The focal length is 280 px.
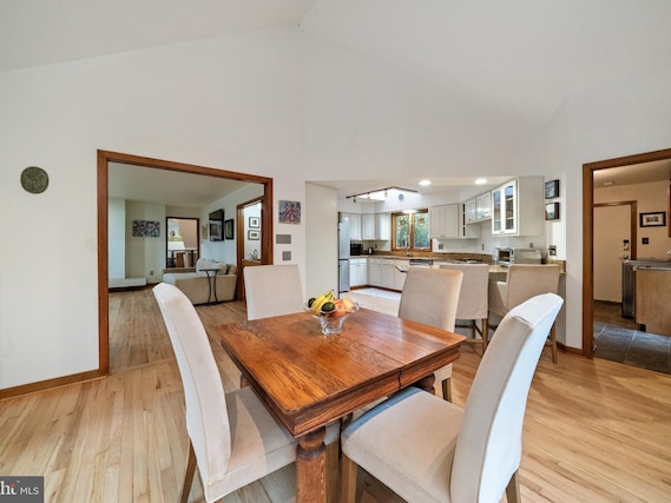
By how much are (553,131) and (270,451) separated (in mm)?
3940

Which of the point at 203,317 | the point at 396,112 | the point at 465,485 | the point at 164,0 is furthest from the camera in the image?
the point at 203,317

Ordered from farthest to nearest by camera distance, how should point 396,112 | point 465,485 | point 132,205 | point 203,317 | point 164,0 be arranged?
point 132,205 → point 203,317 → point 396,112 → point 164,0 → point 465,485

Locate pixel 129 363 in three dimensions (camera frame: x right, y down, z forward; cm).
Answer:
(-199, 108, 274)

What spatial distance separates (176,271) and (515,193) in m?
7.25

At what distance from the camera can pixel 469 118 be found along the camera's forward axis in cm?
332

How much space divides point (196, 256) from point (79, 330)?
7.23m

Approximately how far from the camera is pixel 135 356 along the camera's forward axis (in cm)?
291

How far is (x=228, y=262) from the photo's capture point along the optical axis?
710 centimetres

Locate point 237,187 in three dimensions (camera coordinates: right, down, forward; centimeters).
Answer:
(-203, -133, 588)

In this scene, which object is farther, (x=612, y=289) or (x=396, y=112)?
(x=612, y=289)

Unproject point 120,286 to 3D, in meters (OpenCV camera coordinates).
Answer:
(-5.10, 0.84, 6.77)

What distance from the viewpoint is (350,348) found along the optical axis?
1310 millimetres

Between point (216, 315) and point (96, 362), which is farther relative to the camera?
point (216, 315)

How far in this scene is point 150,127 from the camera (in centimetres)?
263

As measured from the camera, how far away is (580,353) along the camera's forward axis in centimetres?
282

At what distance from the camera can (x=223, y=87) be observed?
304 cm

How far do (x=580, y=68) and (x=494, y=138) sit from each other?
2.94 feet

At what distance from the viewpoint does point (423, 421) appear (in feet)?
3.60

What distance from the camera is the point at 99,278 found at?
2.43 m

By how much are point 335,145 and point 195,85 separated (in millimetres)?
1665

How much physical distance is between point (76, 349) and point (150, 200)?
6234mm

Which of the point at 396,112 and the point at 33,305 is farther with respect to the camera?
the point at 396,112
